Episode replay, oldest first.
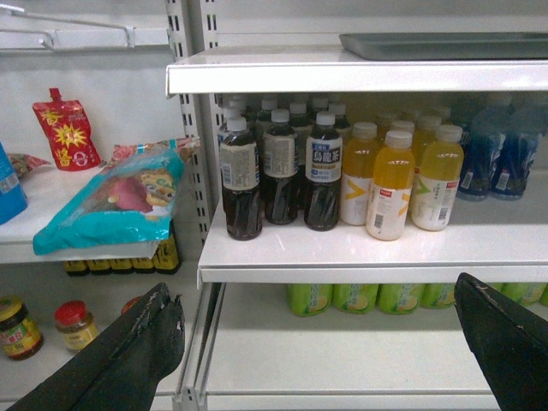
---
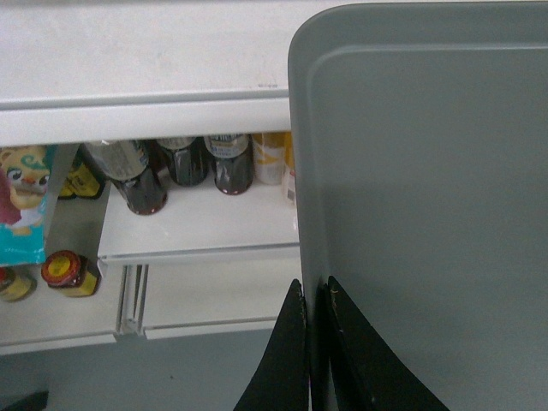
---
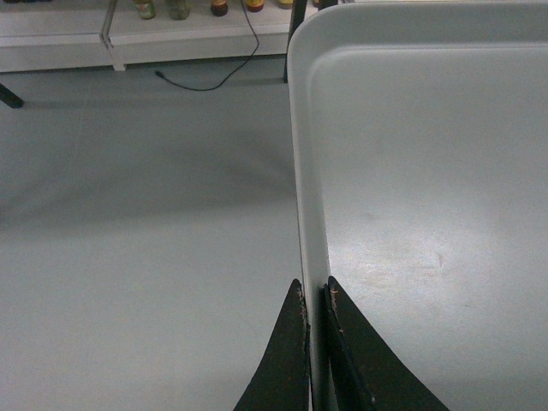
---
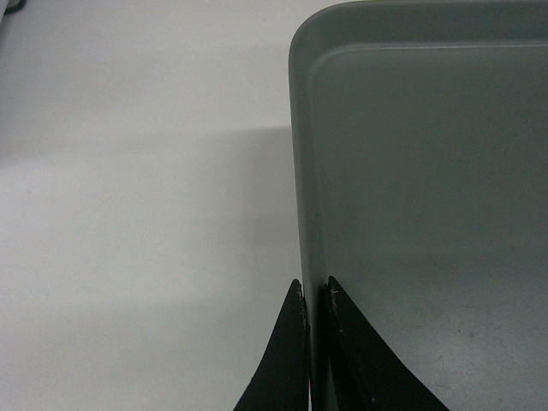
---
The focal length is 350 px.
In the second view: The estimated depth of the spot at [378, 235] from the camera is 110 mm.
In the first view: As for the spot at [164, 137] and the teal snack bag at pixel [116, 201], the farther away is the spot at [164, 137].
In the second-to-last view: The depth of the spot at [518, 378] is 100 mm.
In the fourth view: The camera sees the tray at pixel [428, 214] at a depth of 114 mm.
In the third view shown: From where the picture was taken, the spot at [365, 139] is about 128 mm away.
